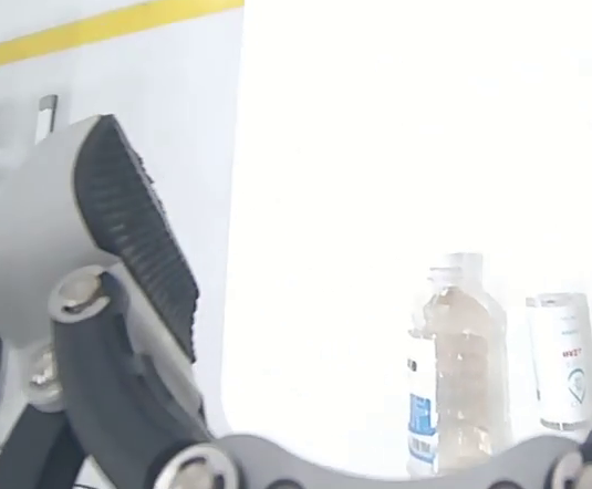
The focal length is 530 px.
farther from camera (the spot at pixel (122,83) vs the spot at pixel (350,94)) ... The spot at pixel (122,83).
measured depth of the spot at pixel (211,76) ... 1.50 metres.
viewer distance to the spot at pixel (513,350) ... 0.44 metres.
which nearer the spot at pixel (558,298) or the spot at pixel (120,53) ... The spot at pixel (558,298).
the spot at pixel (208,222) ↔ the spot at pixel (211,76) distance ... 0.41 metres.
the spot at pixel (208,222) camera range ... 1.51 metres.
